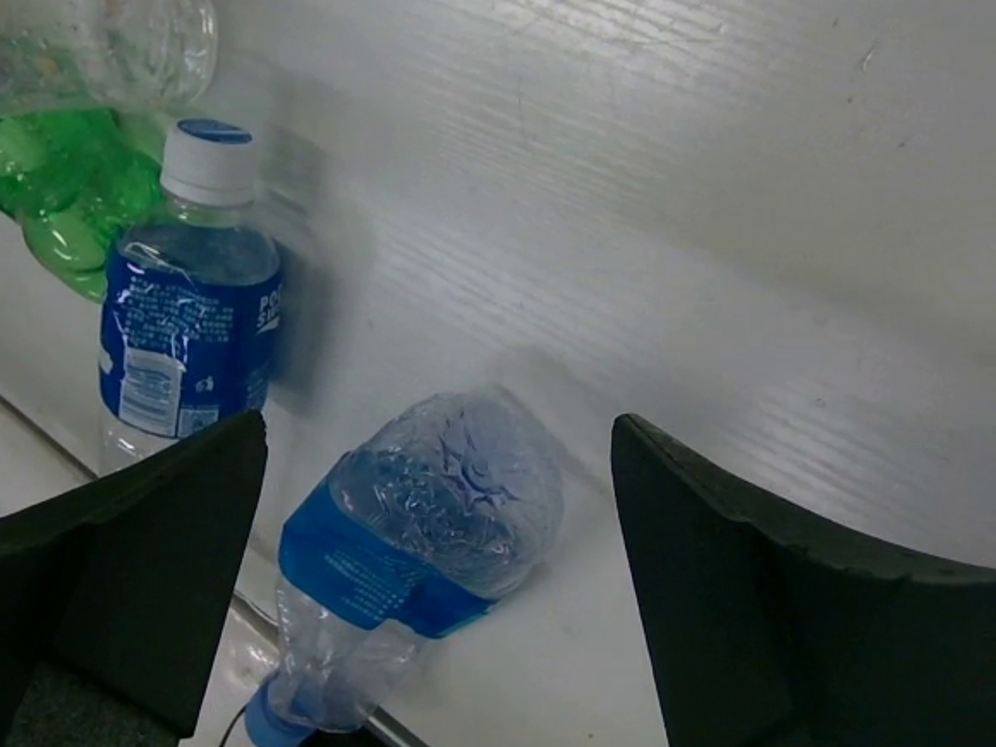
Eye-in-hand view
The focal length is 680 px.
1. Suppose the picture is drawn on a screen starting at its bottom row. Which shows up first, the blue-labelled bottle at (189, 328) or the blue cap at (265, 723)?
The blue cap.
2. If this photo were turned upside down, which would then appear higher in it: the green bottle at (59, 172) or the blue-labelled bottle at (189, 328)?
The blue-labelled bottle.
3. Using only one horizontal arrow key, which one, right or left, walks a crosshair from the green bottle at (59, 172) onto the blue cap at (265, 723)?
Right.
